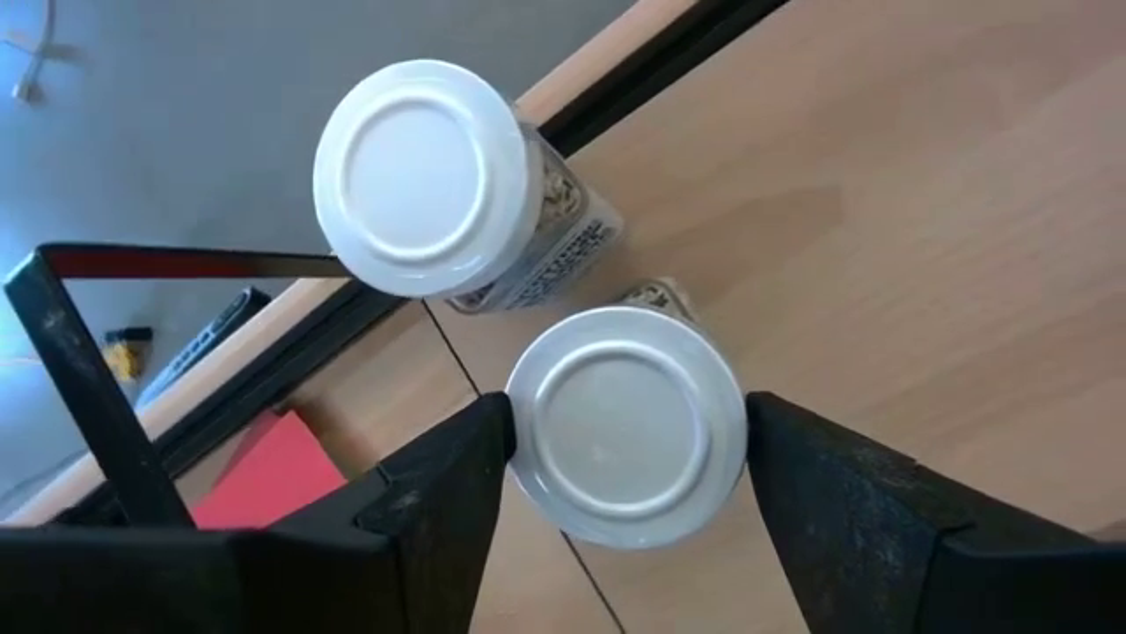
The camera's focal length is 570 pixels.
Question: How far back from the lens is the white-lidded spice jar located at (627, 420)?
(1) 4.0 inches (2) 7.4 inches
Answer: 1

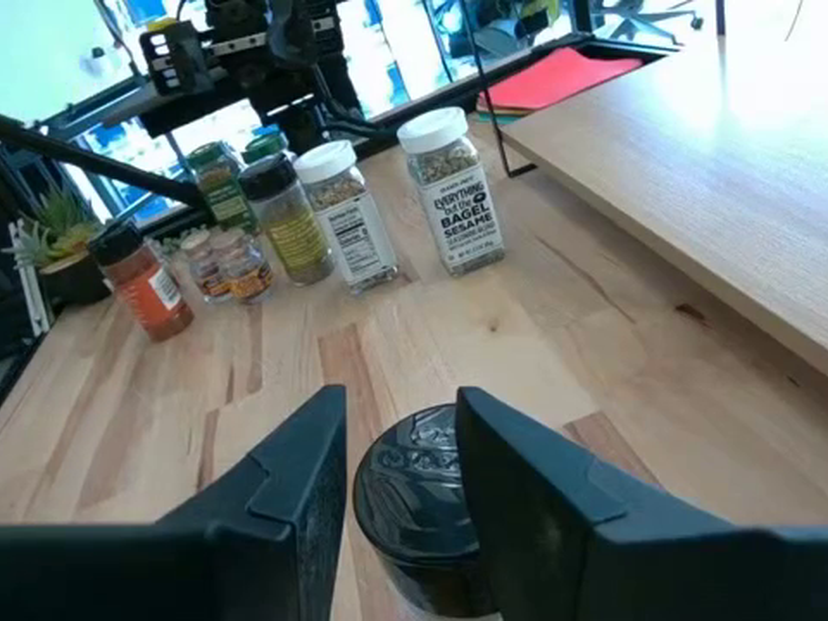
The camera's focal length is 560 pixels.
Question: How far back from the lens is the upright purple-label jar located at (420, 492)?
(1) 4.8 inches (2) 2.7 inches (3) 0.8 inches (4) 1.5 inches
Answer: 1

